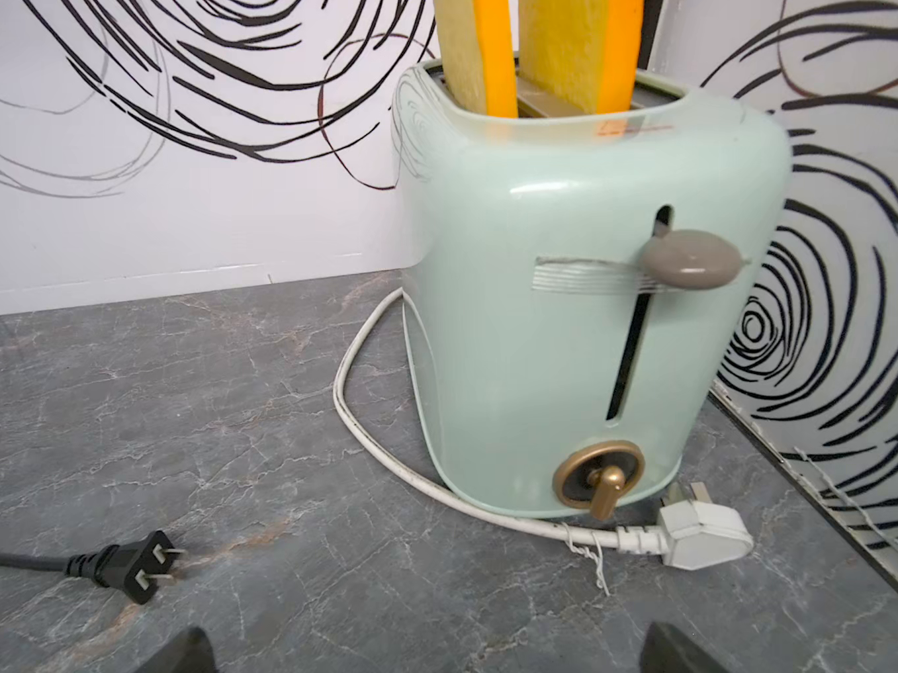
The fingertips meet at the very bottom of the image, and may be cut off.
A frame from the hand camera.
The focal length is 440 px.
**Along the approach vector, what's the offset from the TCP to the plug @ 128,567 (metres)?**
0.081 metres

**Is the mint-green toaster less than 0.2 metres away from the gripper tips or not? (yes/no)**
Yes

**Horizontal alignment with the plug @ 128,567 requires moving which way, left or right?**
Left

